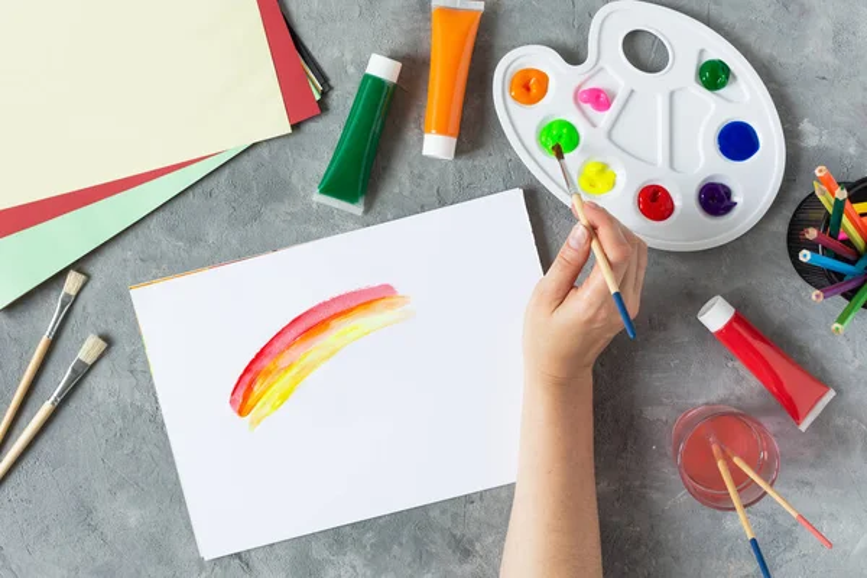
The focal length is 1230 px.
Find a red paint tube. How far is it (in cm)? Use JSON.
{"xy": [768, 363], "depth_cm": 90.7}
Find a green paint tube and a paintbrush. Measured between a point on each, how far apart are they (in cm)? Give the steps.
Green paint tube: at (360, 137), depth ≈ 91.4 cm
Paintbrush: at (596, 244), depth ≈ 81.6 cm
Offset in the image plane ≈ 18.3 cm
Depth offset = 91.4 - 81.6 = 9.8 cm
Distance = √(offset in the image plane² + depth offset²) = √(18.3² + 9.8²) = 20.8 cm
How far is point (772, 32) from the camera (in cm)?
93.2
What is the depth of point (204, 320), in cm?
91.9
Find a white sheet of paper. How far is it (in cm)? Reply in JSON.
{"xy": [357, 398], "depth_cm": 91.7}
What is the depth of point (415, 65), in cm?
93.4
